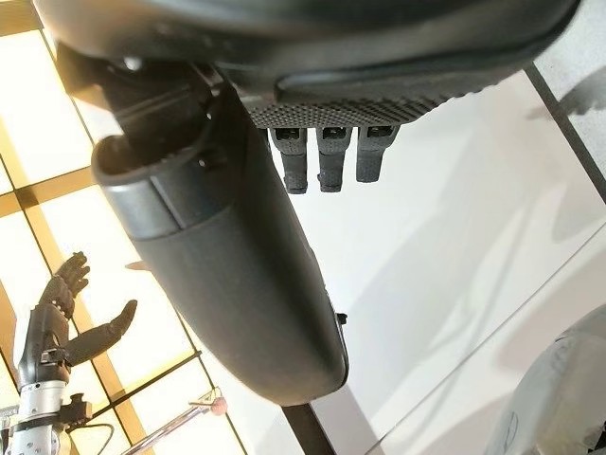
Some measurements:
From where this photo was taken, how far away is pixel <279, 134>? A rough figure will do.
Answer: 5 inches
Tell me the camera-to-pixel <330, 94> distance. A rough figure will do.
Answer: 2 inches
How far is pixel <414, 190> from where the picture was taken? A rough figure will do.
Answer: 17 inches
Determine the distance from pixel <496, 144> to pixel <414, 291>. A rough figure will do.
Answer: 14 inches
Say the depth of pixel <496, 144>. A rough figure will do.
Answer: 21 inches
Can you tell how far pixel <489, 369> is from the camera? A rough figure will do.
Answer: 14 inches
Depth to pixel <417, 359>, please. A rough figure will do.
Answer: 13 inches
